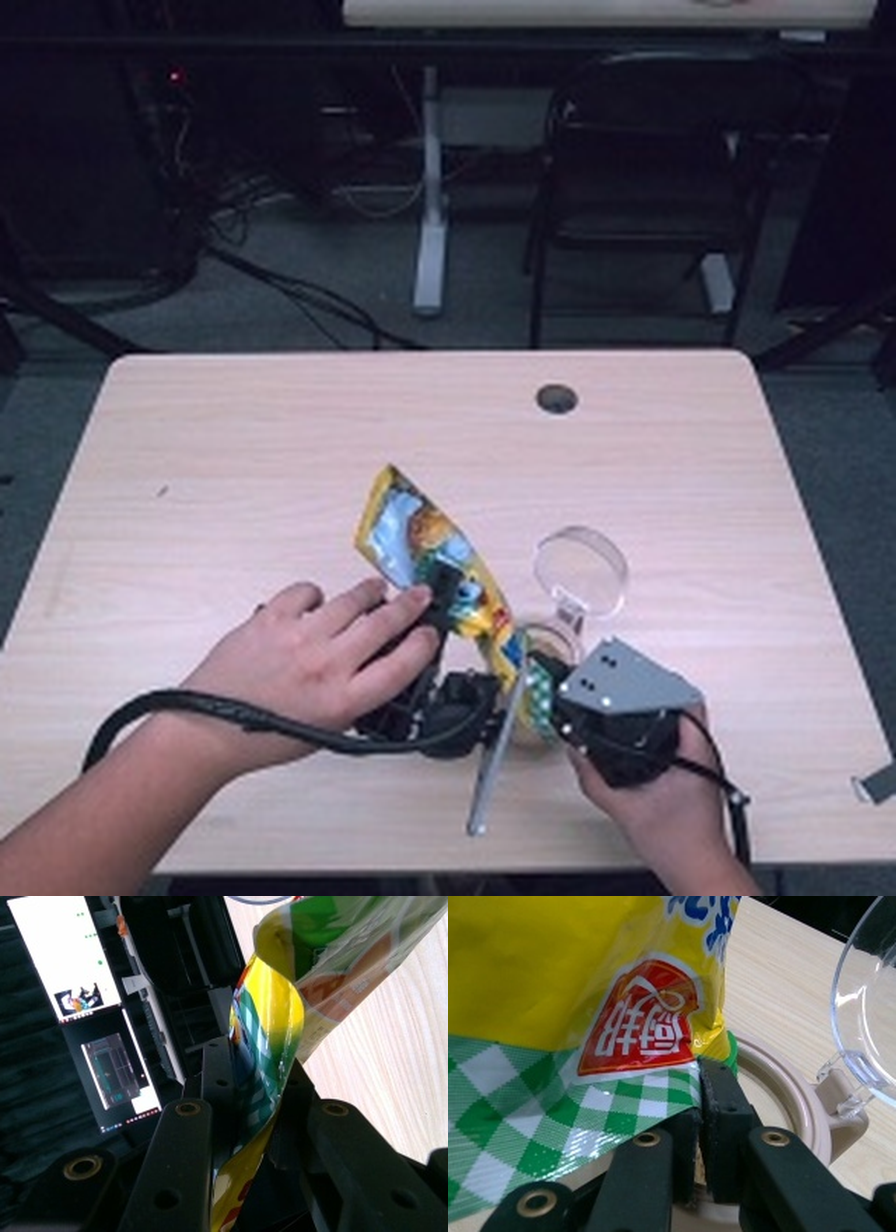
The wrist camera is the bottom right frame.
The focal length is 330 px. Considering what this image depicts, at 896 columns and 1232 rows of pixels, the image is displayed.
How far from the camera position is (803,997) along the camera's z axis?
1.164ft

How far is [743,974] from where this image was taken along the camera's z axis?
363 mm

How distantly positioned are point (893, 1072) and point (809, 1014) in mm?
238

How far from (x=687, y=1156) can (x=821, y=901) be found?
190.0cm

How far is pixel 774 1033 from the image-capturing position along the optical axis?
302 millimetres

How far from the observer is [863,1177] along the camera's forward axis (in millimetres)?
213

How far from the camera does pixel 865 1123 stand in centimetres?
12.9

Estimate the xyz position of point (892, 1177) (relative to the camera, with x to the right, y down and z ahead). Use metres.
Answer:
(0.143, 0.074, 0.217)

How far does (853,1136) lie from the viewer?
0.134 m

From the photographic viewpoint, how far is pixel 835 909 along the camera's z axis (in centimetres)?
155.5

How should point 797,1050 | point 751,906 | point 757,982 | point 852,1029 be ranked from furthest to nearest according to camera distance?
point 751,906 > point 757,982 > point 797,1050 > point 852,1029

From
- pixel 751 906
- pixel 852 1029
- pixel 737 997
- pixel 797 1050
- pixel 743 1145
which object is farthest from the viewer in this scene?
pixel 751 906

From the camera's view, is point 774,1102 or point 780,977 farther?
point 780,977

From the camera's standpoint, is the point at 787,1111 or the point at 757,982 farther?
the point at 757,982

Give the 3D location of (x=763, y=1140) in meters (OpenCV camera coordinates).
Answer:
(0.019, 0.016, 0.069)

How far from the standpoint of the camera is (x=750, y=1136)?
7.0 cm

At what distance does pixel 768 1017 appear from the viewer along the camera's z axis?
1.038ft

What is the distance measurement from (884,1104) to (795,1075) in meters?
0.185

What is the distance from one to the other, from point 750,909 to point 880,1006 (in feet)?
1.461

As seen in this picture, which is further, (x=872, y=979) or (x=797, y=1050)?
(x=797, y=1050)

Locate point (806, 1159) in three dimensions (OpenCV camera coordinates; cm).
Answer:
(2.6, 1.8, 6.4)

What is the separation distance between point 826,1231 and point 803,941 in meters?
0.484

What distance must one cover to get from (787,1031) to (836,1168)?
0.134m
